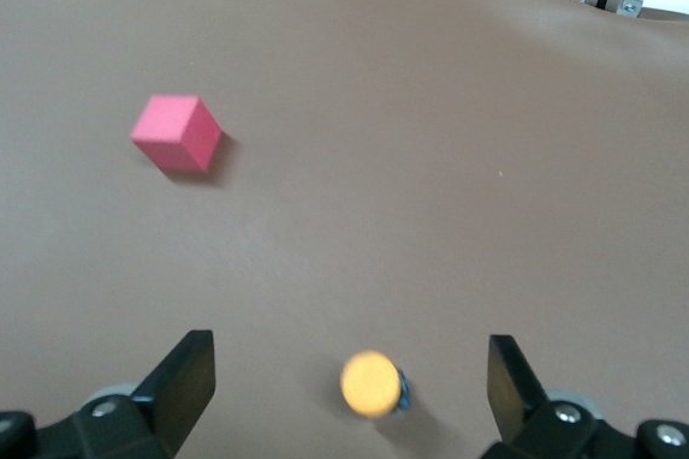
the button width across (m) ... 0.042
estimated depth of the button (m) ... 0.303
